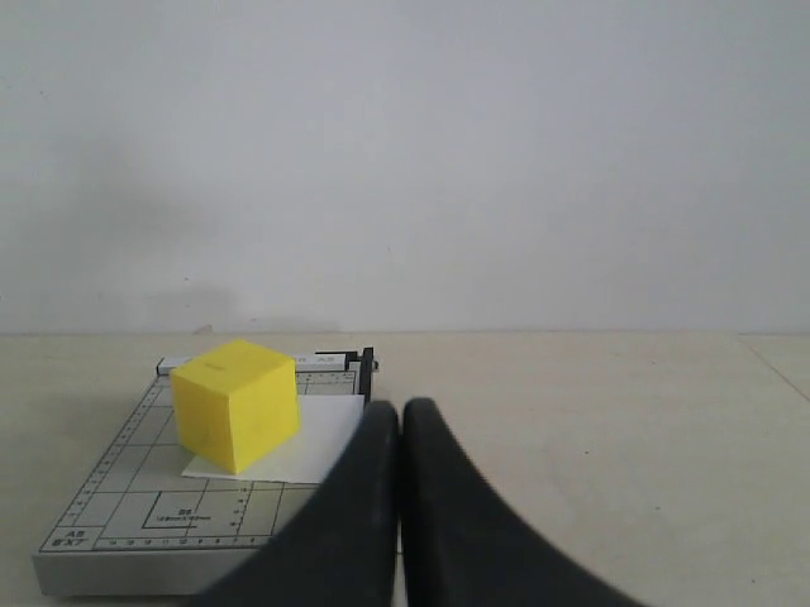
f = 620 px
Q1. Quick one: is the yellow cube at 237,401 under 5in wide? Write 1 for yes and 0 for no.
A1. 1

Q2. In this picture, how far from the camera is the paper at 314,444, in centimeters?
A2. about 44.5cm

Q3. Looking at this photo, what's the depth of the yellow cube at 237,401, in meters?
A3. about 0.402m

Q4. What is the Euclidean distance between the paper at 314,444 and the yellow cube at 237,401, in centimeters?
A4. about 7.2cm

